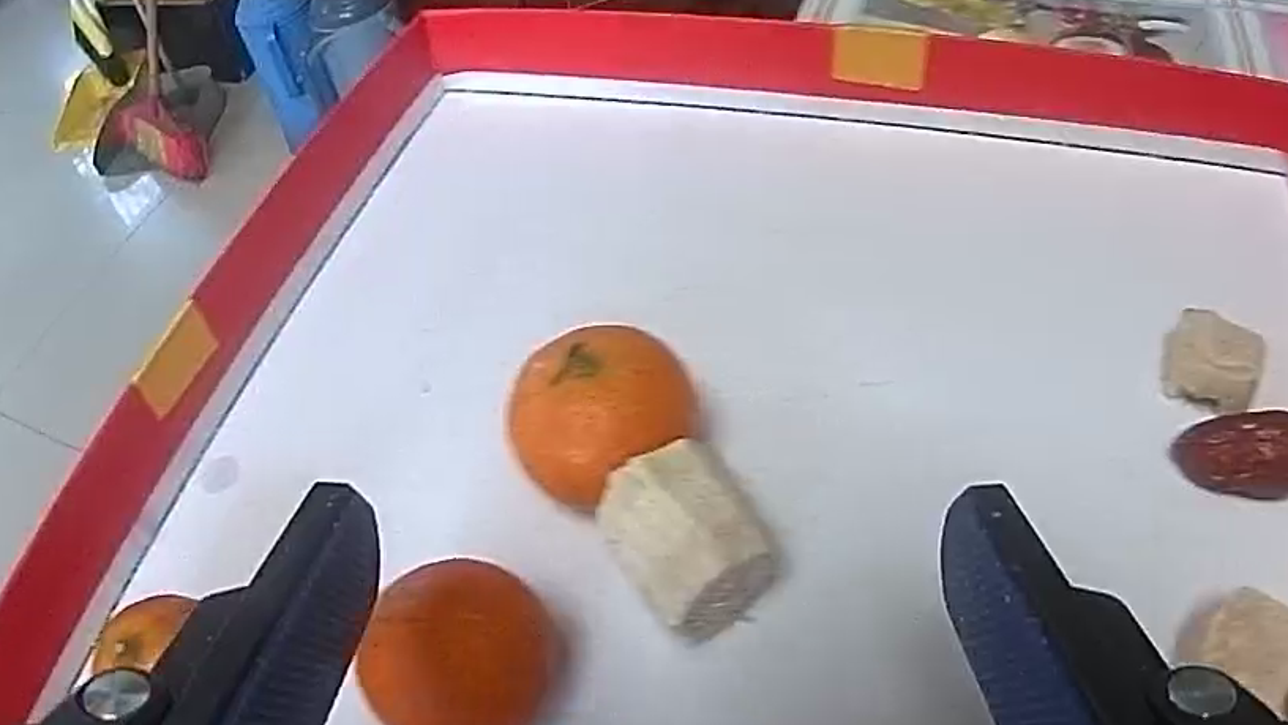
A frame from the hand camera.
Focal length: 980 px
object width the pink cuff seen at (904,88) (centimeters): not in this picture
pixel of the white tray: (987,212)
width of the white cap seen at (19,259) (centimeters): not in view
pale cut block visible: true
